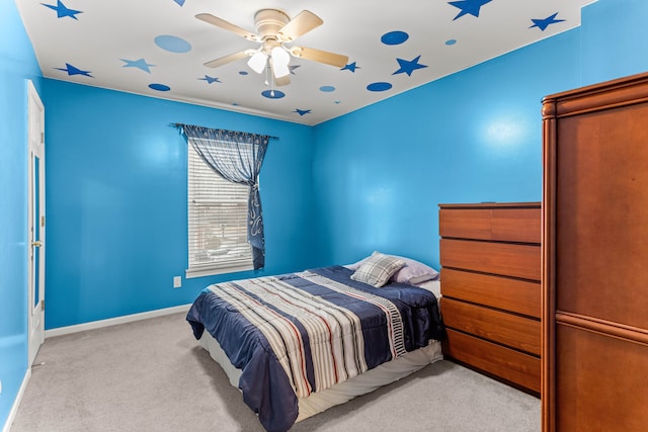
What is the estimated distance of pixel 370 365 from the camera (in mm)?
2262

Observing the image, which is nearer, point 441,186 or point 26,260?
point 26,260

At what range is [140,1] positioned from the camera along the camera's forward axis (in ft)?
6.93

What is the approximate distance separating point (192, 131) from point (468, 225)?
10.7 feet

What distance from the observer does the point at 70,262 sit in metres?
3.42

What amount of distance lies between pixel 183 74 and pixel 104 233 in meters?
1.87

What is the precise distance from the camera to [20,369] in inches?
88.9

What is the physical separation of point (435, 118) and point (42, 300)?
4.22 metres

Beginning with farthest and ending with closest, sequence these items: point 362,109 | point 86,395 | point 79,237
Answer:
point 362,109
point 79,237
point 86,395

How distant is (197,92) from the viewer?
380 cm

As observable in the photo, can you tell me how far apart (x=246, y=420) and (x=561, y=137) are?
2.14 metres

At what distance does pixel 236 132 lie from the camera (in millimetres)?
4383

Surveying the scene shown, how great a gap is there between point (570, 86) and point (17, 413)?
14.1ft

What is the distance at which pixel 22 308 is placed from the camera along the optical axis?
234 cm

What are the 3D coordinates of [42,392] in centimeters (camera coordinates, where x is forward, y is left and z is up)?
(233, 194, -121)

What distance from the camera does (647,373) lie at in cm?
84

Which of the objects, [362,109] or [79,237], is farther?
[362,109]

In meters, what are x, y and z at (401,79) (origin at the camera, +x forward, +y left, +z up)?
(3.45, -0.79, 1.40)

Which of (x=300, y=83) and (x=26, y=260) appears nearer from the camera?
(x=26, y=260)

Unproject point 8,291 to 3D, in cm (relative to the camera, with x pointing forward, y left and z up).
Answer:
(195, 182, -44)

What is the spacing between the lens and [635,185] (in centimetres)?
85

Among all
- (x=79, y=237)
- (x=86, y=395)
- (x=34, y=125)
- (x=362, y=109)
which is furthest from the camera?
(x=362, y=109)

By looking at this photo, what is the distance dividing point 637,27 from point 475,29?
3.02ft
